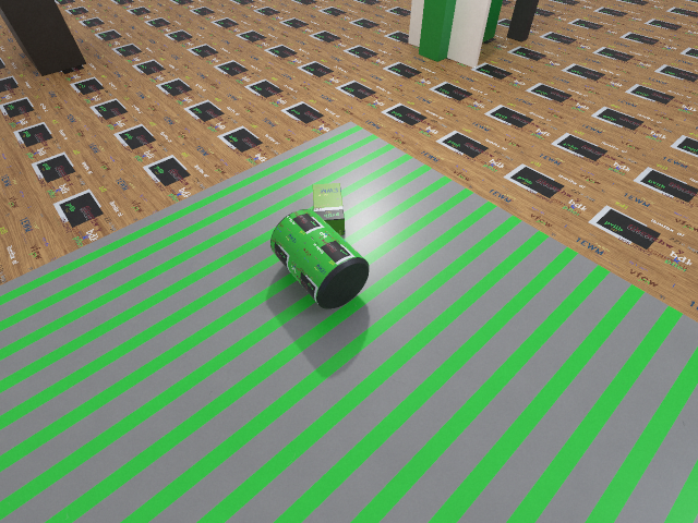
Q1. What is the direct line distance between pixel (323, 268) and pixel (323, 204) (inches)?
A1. 6.0 inches

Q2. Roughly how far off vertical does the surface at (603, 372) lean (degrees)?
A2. 90°

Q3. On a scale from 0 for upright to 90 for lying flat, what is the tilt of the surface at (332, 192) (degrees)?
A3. 90°

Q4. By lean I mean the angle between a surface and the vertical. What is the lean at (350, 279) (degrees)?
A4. 0°

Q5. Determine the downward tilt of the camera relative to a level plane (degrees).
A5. 49°

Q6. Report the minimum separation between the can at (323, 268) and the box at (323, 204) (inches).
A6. 0.3 inches

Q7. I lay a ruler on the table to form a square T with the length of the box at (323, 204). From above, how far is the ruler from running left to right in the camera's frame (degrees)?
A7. 4°

